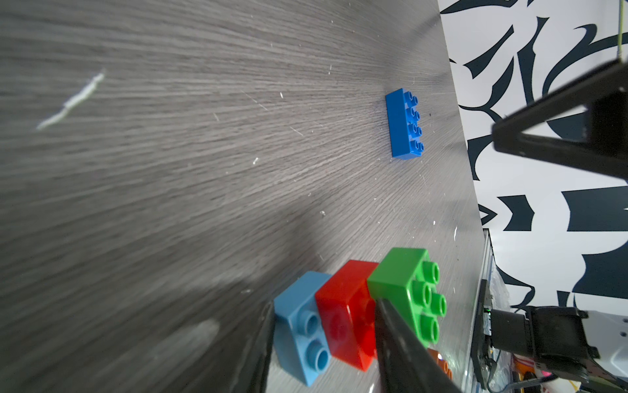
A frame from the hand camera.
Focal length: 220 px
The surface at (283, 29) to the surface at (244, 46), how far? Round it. That's roughly 3 cm.
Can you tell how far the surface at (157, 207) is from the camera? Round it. 8 cm or so.
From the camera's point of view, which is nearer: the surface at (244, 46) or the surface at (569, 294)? The surface at (244, 46) is in front.
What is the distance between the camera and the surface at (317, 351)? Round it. It's 8 cm away.
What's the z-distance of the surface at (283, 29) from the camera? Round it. About 13 cm.
